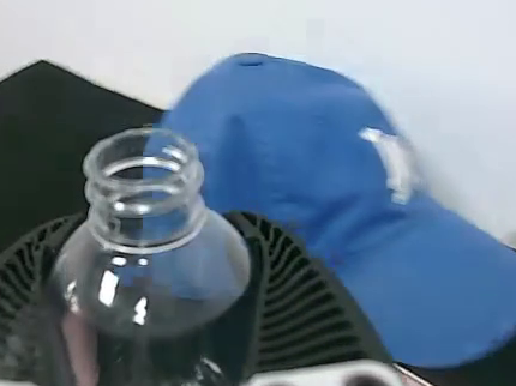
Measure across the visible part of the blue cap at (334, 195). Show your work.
Physical size ≈ 21.9 cm
Edges: (209, 70), (491, 352)
Size in pixels = √((491 - 209)² + (352 - 70)²) = 399 px
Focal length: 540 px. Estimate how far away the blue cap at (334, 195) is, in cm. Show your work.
Depth = focal length · physical size / size in pixels = 540 · 21.9 / 399 = 29.6 cm
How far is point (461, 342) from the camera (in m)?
0.293
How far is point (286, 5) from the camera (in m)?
0.413
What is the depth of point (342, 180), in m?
0.309
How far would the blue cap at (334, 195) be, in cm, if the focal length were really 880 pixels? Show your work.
Depth = focal length · physical size / size in pixels = 880 · 21.9 / 399 = 48.3 cm
